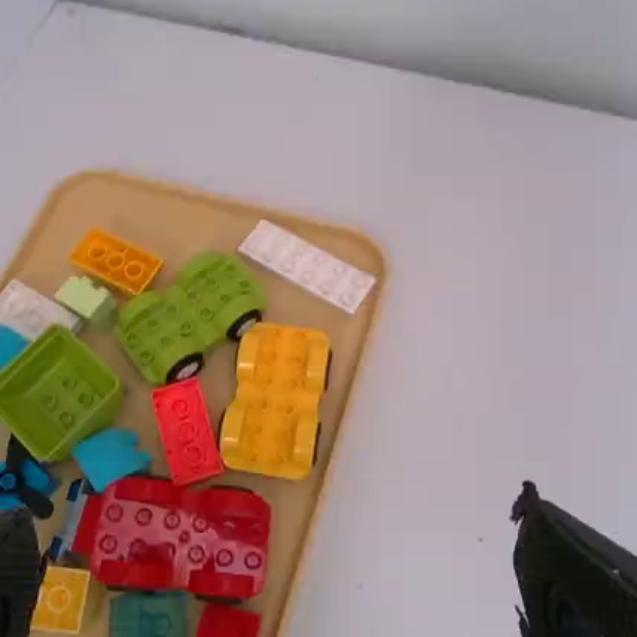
Input: how far ahead along the gripper direction is the green bin-shaped block at (55, 395)
Output: To be level with the green bin-shaped block at (55, 395), the gripper must still advance 9.4 inches.
Input: pointing at the yellow block at (61, 602): required horizontal and vertical move
Output: To point right at the yellow block at (61, 602), I need to shift 4.6 inches left and 8.1 inches down.
Input: How far are the tips of the gripper jaws from the orange brick at (116, 262)?
Output: The Euclidean distance from the gripper fingertips to the orange brick at (116, 262) is 13.5 inches.
Input: How far apart are the fingertips and the white plate at (307, 268)?
Output: The white plate at (307, 268) is located 12.7 inches from the end effector's fingertips.
Input: Identify whether the green bin-shaped block at (55, 395) is left or right of the gripper in the image.
Output: To bring the tool in line with the green bin-shaped block at (55, 395), nudge it left.
Input: Is the yellow block at (61, 602) beyond where the jaws end up after a 3 inches advance along their pointing direction?
Output: Yes.
